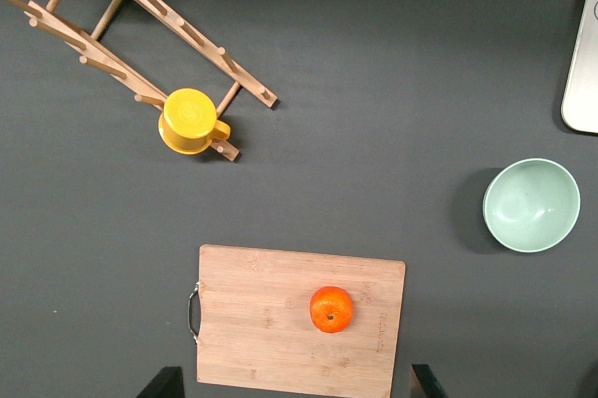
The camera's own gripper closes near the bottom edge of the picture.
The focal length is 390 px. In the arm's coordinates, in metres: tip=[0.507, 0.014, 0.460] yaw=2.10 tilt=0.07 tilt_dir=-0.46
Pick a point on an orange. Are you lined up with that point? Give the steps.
Orange: at (330, 305)
Where the gripper would land: (334, 246)
Offset right in the picture ≈ -0.004 m
Offset up in the picture ≈ -0.081 m
Picture right, in the arm's axes = (cos(yaw), sin(yaw)) = (cos(2.10), sin(2.10)) = (-0.505, 0.863)
Picture up, in the arm's axes = (-sin(yaw), cos(yaw)) = (-0.863, -0.505)
Move = offset right · picture right + offset up · picture up = -0.004 · (-0.505, 0.863) + (-0.081) · (-0.863, -0.505) = (0.072, 0.037) m
Target = tip + move = (0.507, 0.014) + (0.072, 0.037) = (0.579, 0.051) m
Distance to move = √(0.072² + 0.037²) = 0.081 m
Lined up (within 0.02 m)? 0.081 ≥ 0.02, so no
